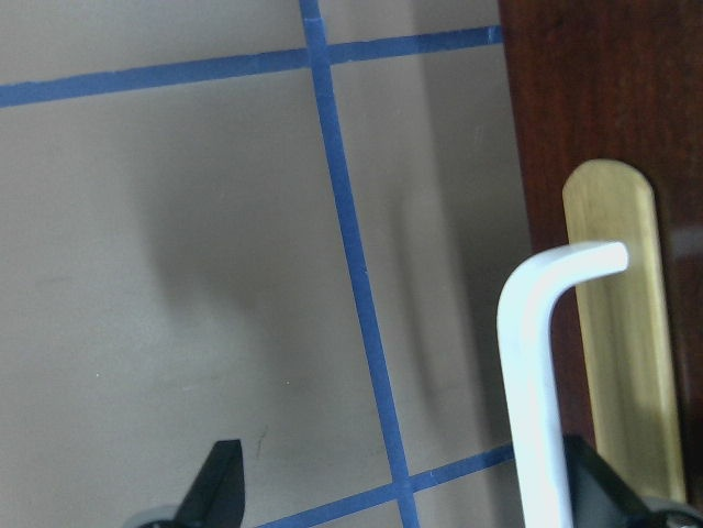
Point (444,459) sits 29.6 centimetres from the camera.
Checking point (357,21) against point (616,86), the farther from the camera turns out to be point (357,21).
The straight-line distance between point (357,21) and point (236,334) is 17.5 centimetres.
